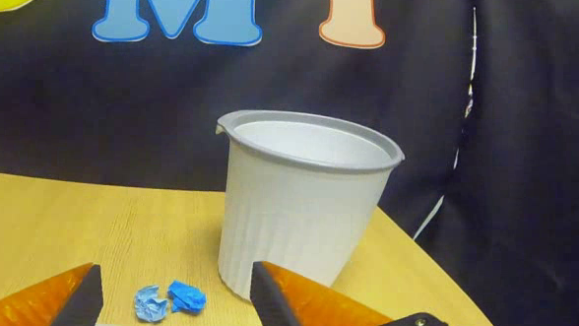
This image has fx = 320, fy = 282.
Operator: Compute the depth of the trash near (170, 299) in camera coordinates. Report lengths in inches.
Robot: I'd estimate 14.3 inches.
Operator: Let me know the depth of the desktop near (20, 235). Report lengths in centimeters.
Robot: That's 34.6 centimeters.
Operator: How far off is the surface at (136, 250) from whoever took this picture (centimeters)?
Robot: The depth is 42.8 centimeters.
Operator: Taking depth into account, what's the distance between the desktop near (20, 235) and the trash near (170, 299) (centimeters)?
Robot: Estimated: 26.9 centimeters.
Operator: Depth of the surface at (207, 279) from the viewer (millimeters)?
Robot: It's roughly 420 millimeters from the lens.
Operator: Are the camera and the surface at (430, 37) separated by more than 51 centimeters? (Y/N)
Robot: Y
